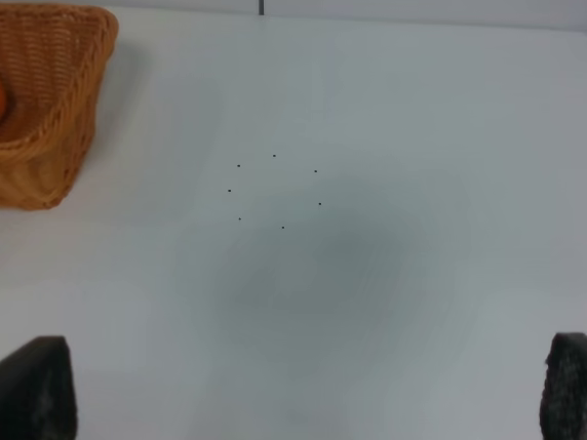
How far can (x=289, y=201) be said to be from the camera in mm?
509

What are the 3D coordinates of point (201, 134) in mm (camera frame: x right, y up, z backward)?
(-83, 77, -561)

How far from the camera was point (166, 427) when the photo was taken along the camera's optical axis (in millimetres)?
389

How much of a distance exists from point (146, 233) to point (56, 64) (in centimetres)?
18.8

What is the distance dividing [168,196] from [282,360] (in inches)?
6.91

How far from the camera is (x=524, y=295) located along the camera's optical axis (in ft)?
1.481

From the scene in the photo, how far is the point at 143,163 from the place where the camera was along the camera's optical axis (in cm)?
53.7

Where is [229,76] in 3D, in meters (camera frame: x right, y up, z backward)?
(-0.063, 0.142, -0.617)

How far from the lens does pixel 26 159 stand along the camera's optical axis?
0.438 m

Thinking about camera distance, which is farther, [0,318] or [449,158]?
[449,158]

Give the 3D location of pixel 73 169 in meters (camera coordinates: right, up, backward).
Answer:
(-0.181, 0.041, -0.516)

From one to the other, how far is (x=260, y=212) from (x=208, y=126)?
115mm

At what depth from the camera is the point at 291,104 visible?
58.9 centimetres

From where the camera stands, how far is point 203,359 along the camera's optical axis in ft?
1.376

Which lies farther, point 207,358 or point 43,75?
point 43,75

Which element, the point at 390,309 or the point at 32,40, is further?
the point at 32,40

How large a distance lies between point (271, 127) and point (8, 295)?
25.8cm

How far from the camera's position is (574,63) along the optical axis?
2.073 ft

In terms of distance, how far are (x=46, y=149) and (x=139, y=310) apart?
5.20 inches

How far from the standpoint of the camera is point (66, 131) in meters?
0.466

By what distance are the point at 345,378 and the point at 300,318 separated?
54mm
